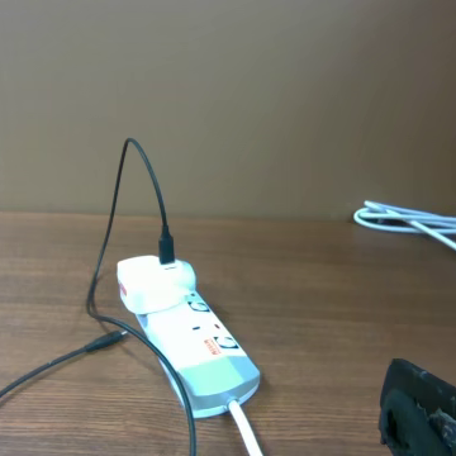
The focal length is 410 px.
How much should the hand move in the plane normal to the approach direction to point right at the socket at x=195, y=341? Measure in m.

Go 0.008 m right and 0.159 m down.

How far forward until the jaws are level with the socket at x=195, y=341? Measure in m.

Roughly 0.202 m ahead of the tips.

